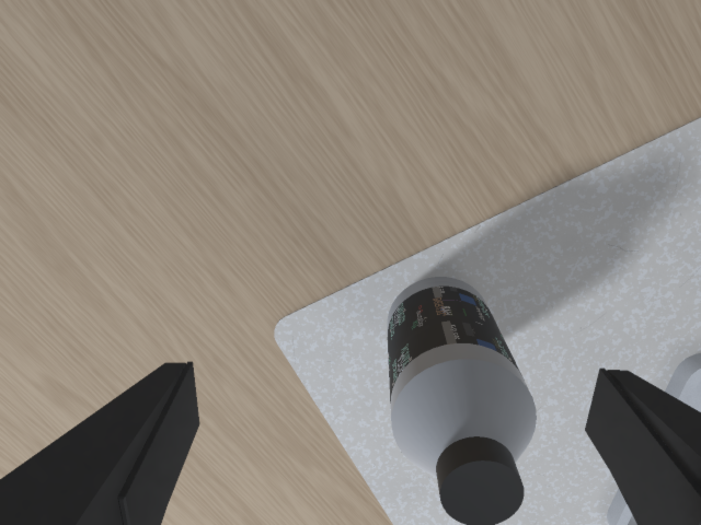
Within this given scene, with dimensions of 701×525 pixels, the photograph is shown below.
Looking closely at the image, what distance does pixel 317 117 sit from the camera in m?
0.280

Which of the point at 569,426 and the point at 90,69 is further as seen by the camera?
the point at 569,426

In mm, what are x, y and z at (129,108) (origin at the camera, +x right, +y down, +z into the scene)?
(-120, -84, 283)

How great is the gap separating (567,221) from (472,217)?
0.053 meters

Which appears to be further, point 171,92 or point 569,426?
point 569,426

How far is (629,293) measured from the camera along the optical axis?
304mm

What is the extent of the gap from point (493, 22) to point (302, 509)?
335mm

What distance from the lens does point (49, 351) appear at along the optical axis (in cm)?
33.7

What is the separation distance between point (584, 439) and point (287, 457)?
19.8 cm

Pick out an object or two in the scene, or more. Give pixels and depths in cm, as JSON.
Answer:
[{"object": "bottle", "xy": [458, 398], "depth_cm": 20.6}]

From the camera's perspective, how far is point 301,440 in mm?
351

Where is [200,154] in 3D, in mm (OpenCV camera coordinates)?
(-83, -60, 290)

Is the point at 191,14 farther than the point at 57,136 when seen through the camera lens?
No

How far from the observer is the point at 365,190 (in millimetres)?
292

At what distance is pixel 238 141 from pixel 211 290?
3.63 inches

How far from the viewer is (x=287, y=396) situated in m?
0.340

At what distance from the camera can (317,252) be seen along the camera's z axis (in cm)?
30.6

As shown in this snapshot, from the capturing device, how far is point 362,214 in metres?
0.297
